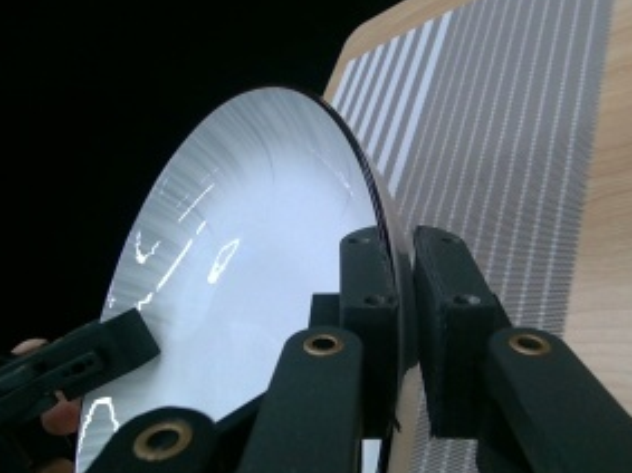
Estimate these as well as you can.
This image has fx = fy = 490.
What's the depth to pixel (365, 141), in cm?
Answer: approx. 45.3 centimetres
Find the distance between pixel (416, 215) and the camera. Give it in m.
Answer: approx. 0.351 metres
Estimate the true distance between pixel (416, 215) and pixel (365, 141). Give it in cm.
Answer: approx. 12.8 centimetres
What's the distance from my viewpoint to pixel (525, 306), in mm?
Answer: approx. 249 millimetres
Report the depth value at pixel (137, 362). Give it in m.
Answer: approx. 0.210 metres
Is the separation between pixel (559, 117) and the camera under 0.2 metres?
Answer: no
